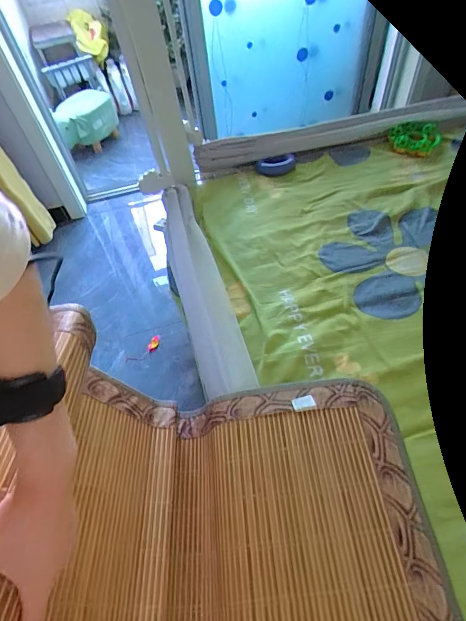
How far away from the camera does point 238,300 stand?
821mm

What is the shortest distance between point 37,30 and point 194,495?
2.612m

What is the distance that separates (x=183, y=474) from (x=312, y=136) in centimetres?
99.9

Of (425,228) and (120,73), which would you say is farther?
(120,73)

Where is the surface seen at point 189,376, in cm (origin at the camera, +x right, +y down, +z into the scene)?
(-14.9, 22.8, 125.0)

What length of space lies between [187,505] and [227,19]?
6.000 ft

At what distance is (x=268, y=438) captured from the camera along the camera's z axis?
0.624 metres

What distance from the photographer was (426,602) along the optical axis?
471 millimetres

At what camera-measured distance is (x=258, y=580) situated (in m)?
0.513

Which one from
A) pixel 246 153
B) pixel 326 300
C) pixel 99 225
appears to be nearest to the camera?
pixel 326 300

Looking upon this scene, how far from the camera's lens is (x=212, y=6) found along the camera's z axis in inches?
57.48

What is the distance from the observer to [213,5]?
1458 mm

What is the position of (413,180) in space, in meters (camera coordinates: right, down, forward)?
(0.515, -0.370, 1.027)

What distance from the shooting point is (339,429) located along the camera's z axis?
0.612 metres

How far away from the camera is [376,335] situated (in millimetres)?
726

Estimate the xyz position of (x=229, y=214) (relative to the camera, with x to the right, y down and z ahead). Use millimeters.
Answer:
(-10, -269, 1008)

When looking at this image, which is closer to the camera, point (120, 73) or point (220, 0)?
point (220, 0)

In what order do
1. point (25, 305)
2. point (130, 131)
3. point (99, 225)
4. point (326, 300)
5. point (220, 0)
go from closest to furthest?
point (25, 305), point (326, 300), point (220, 0), point (99, 225), point (130, 131)

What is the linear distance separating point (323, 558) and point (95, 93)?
247.8 centimetres

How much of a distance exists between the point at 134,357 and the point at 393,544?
1017 millimetres

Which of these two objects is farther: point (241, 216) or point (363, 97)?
point (363, 97)

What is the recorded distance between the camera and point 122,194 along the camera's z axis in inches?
75.86

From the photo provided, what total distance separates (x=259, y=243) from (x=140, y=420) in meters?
0.509
